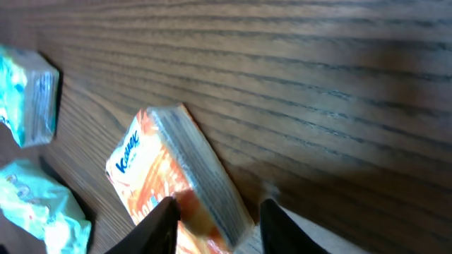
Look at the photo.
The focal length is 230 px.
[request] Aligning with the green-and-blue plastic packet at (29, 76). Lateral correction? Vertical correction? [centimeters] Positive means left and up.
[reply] [+15, +3]
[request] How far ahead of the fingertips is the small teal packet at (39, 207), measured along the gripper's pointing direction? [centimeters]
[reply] 8
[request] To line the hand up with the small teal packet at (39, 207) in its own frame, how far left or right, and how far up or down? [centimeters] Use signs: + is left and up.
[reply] [+16, -8]
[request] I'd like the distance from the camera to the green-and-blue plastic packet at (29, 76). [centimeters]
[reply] 18
